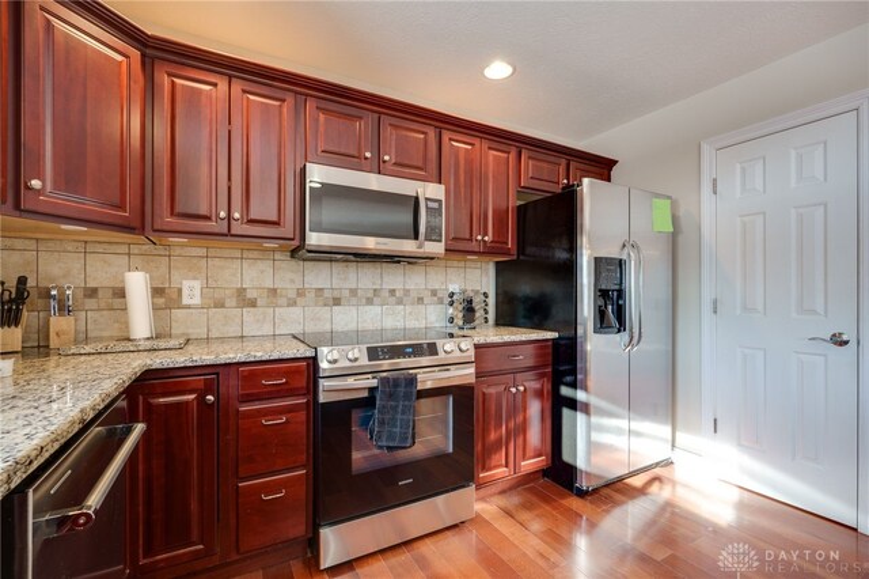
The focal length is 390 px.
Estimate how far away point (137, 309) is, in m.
1.76
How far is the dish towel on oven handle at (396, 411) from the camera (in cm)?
175.7
